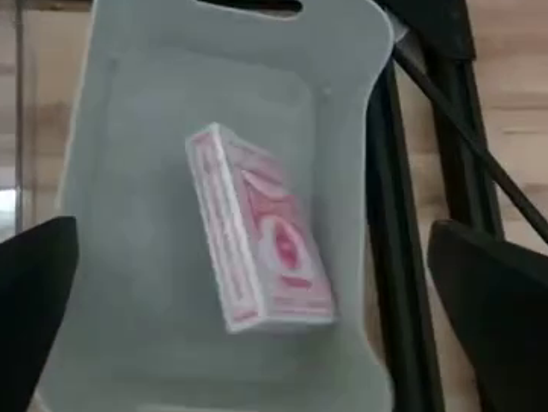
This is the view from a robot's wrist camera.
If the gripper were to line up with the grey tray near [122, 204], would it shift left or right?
left

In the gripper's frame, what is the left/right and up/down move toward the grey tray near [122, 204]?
5.9 centimetres to the left, 6.2 centimetres down

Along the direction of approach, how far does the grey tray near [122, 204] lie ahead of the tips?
14.2 centimetres

